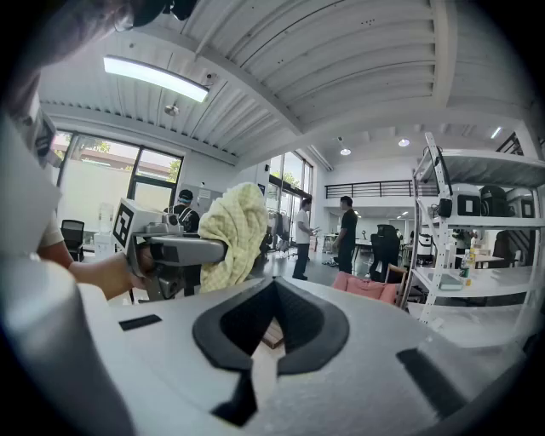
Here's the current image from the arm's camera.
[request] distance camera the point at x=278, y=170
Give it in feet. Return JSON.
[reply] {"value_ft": 16.1}
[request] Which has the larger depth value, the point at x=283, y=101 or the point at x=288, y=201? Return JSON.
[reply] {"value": "point at x=288, y=201"}
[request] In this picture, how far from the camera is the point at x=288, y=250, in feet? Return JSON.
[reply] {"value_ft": 14.6}
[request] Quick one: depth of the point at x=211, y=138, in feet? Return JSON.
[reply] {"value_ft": 7.5}
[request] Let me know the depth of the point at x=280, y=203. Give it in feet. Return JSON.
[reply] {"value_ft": 16.6}
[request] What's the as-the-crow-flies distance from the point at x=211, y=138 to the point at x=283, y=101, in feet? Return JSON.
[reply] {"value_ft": 5.5}
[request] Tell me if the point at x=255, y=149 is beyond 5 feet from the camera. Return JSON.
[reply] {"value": true}
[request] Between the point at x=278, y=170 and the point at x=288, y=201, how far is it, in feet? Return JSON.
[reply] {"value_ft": 4.5}
